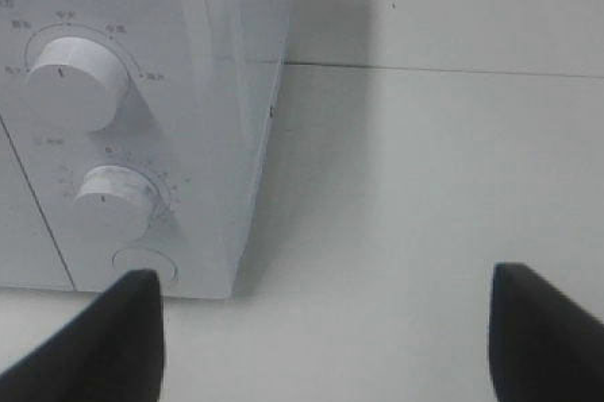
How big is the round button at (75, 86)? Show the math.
Real span ≈ 3.9 cm
Endpoints: (56, 124), (97, 43)
Apparent span = √((97 - 56)² + (124 - 43)²) = 91 px
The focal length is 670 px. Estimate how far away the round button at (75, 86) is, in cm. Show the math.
Depth = focal length · real span / apparent span = 670 · 3.9 / 91 = 28.7 cm
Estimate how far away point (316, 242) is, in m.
0.444
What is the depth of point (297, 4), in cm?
65.0
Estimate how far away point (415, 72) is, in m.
0.577
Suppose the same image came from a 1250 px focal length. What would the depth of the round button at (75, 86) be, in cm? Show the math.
Depth = focal length · real span / apparent span = 1250 · 3.9 / 91 = 53.6 cm
